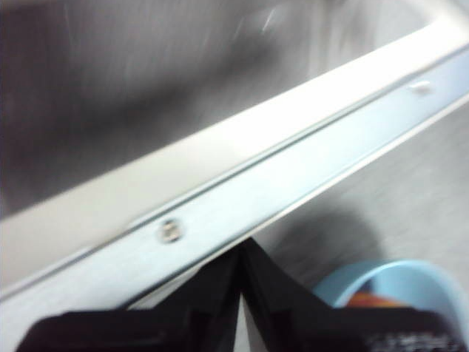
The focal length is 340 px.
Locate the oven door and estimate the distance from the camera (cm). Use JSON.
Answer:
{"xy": [293, 168], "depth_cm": 11.4}

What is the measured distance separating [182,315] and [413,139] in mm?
280

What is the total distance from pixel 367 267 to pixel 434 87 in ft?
0.40

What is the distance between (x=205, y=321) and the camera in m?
0.07

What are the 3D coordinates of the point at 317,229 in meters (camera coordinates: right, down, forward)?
(0.060, 0.039, 0.242)

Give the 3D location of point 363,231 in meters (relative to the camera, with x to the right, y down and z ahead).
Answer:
(0.098, 0.043, 0.255)

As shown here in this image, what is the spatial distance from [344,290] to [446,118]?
0.20 m

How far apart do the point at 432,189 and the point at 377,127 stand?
0.20m

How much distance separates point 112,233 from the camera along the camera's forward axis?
3.93 inches

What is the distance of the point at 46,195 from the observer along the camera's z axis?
185 mm

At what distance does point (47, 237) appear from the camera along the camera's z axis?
9.8 centimetres

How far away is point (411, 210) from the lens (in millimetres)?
274

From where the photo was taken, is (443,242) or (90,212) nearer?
(90,212)

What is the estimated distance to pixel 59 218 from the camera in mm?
100

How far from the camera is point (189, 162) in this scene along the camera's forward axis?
110 millimetres

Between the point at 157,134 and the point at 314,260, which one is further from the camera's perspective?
the point at 314,260

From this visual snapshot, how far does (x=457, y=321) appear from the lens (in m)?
0.21
